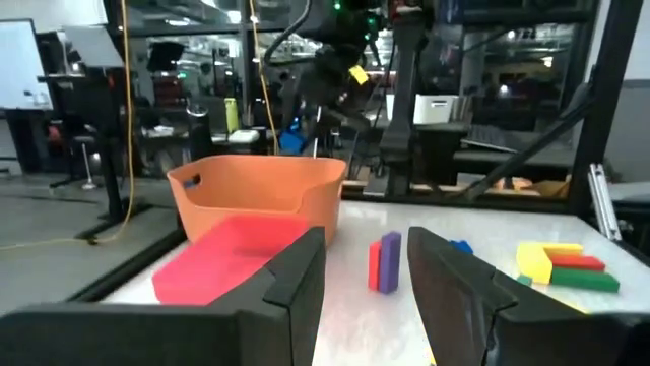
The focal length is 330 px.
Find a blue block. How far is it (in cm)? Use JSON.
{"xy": [391, 240], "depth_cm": 39.3}
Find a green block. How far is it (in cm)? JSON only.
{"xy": [592, 280], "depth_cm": 41.9}
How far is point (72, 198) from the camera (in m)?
3.259
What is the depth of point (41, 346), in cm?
3.7
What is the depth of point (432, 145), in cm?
98.4
